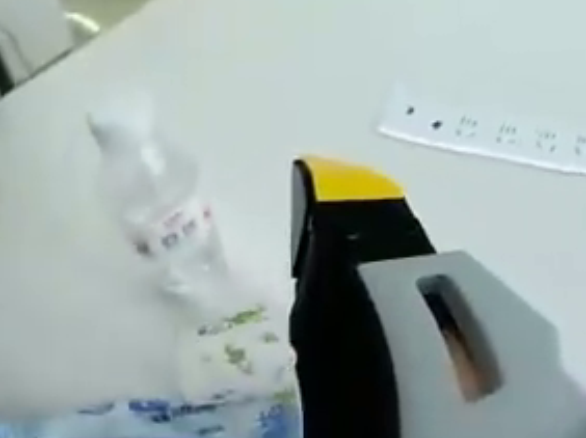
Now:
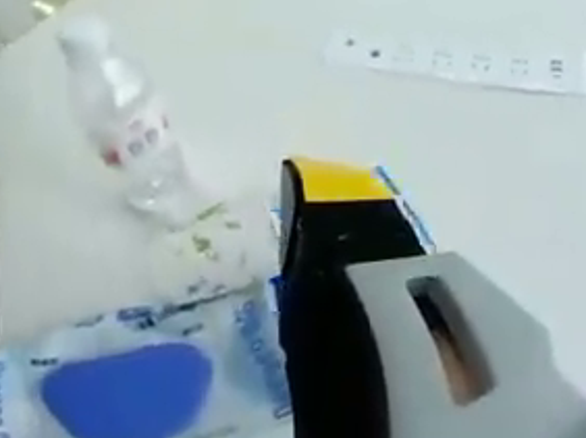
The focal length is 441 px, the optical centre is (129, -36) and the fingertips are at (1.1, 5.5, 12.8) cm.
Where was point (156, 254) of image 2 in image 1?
[184, 358]
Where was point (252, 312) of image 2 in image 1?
[280, 417]
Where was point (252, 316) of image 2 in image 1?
[280, 422]
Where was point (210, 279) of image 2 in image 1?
[240, 390]
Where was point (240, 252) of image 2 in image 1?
[275, 367]
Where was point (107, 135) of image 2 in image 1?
[140, 230]
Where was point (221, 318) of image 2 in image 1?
[244, 421]
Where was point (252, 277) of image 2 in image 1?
[285, 387]
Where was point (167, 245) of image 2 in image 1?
[196, 350]
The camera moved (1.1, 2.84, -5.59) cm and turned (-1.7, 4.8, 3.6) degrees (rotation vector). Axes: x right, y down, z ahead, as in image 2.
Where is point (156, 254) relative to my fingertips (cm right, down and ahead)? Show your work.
Match in image 1: (184, 358)
Lens distortion: too large to triangulate
Depth ≈ 22.9 cm
Right of the camera ≈ 1.7 cm
Down from the camera ≈ 18.0 cm
Offset = (right, down, depth) − fingertips = (1.7, 18.0, 22.9) − (1.1, 5.5, 12.8) = (0.6, 12.5, 10.1) cm
Between the fingers? no
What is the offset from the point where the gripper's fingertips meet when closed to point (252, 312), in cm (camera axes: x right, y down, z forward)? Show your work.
Match in image 1: (280, 417)
Lens distortion: too large to triangulate
Depth ≈ 19.6 cm
Right of the camera ≈ 7.4 cm
Down from the camera ≈ 21.1 cm
Offset = (right, down, depth) − fingertips = (7.4, 21.1, 19.6) − (1.1, 5.5, 12.8) = (6.3, 15.6, 6.8) cm
Between the fingers? no
